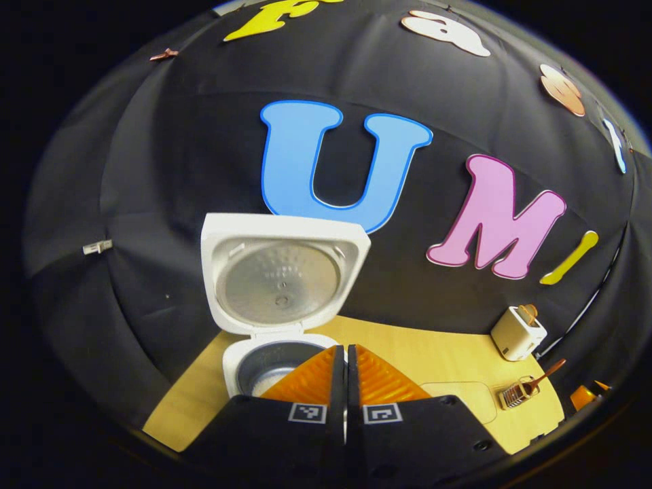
Operator: what depth is the spot at (352, 303) at
[1] 130.3 cm
[2] 60.2 cm
Robot: [2]
Operator: Straight-line distance, the spot at (464, 176) to the spot at (353, 227)?
[1] 26.8 cm
[2] 6.5 cm
[3] 10.4 cm
[4] 16.7 cm
Robot: [1]
Operator: Estimate the real-world distance between the spot at (188, 324) and the spot at (352, 303).
[1] 58.8 cm
[2] 31.5 cm
[3] 204.3 cm
[4] 109.6 cm
Robot: [1]
Operator: what is distance of the spot at (464, 176) to the camera
[1] 35.1 cm
[2] 16.1 cm
[3] 76.8 cm
Robot: [1]
Operator: Depth to the spot at (493, 166), please.
[1] 31.9 cm
[2] 21.1 cm
[3] 13.9 cm
[4] 9.2 cm
Robot: [1]
Operator: Is it the spot at (250, 224) or the spot at (360, 338) that's farther from the camera?
[1] the spot at (250, 224)
[2] the spot at (360, 338)
Robot: [2]
